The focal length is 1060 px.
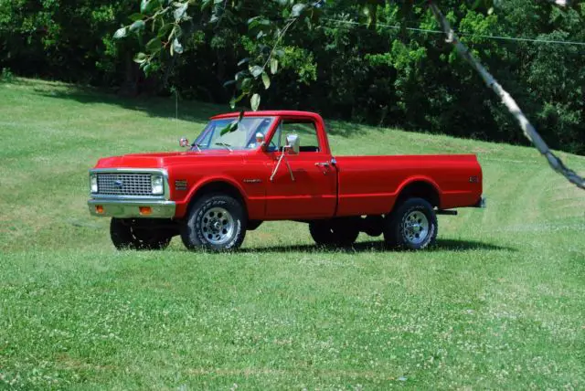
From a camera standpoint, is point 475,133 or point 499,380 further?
point 475,133

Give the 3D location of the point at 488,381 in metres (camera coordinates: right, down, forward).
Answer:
(1.42, 1.35, 7.66)

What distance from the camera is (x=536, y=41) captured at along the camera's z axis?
200ft

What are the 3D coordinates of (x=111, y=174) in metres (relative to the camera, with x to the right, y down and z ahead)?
(-2.49, -0.30, 14.57)

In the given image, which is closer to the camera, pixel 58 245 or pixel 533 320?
pixel 533 320

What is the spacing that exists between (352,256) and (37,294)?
17.6ft

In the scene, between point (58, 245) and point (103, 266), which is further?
point (58, 245)

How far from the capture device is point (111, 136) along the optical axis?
36969 mm

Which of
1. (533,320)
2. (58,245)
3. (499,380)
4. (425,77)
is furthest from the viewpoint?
(425,77)

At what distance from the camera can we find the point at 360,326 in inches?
365

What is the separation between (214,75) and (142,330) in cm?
5259

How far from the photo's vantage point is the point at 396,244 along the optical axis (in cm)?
1584

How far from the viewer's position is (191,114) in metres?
48.3

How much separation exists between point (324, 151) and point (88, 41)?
112 feet

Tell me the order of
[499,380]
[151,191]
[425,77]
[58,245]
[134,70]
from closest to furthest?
[499,380], [151,191], [58,245], [134,70], [425,77]

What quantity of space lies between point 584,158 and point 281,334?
4637cm

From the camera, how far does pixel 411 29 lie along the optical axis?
57.9m

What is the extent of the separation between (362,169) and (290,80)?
46.4m

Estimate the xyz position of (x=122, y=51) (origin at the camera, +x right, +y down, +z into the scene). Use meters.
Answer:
(-7.30, -6.16, 45.28)

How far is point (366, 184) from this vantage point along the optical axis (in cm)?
1549

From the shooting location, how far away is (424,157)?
16.3 m

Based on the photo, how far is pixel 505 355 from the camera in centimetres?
848

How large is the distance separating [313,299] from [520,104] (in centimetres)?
5346
